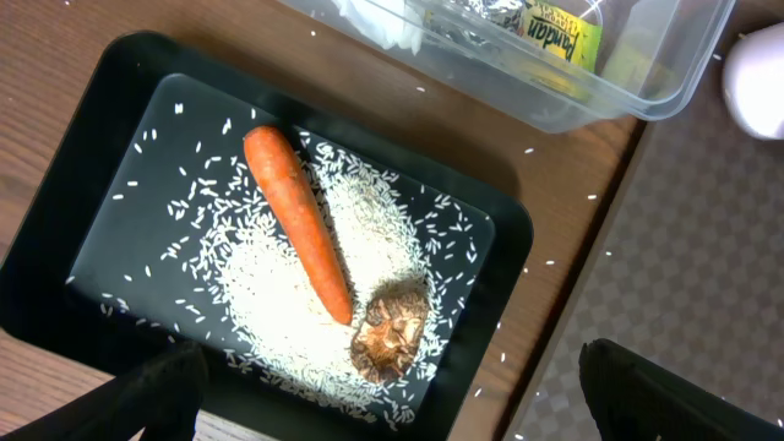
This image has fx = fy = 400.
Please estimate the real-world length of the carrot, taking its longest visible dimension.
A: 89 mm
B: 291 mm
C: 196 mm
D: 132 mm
D: 132 mm
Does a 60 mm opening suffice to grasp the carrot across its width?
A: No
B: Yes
B: Yes
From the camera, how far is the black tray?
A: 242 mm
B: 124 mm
A: 242 mm
